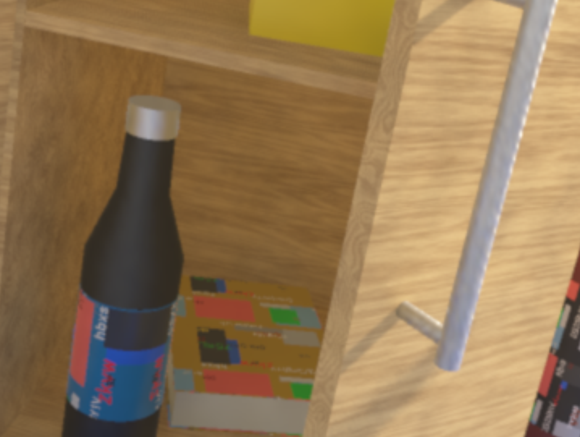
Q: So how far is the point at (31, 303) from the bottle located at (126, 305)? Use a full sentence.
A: The 3D distance between the point at (31, 303) and the bottle located at (126, 305) comes to 0.091 m.
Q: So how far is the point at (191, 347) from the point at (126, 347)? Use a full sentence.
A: The 3D distance between the point at (191, 347) and the point at (126, 347) comes to 0.141 m.
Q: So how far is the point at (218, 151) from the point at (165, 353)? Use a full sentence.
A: The 3D distance between the point at (218, 151) and the point at (165, 353) comes to 0.289 m.
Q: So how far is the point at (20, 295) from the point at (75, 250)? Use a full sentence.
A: The 3D distance between the point at (20, 295) and the point at (75, 250) comes to 0.096 m.
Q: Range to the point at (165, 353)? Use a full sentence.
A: Relative to the camera, the point at (165, 353) sits at a depth of 0.595 m.
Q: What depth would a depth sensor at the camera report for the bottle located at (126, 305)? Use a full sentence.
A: The scene depth at the bottle located at (126, 305) is 0.562 m.
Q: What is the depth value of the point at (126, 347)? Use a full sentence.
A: The picture puts the point at (126, 347) at a depth of 0.572 m.
